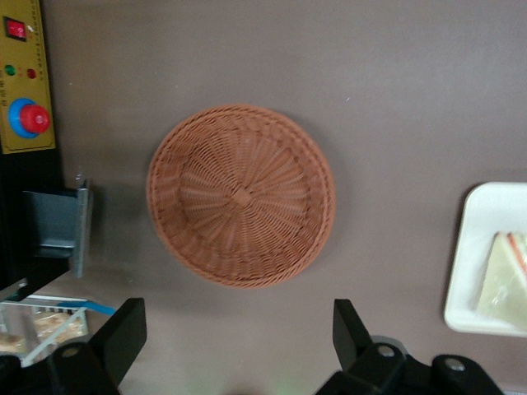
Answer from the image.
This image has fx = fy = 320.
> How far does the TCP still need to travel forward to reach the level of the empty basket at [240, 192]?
36.7 centimetres
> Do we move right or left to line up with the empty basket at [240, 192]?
Left
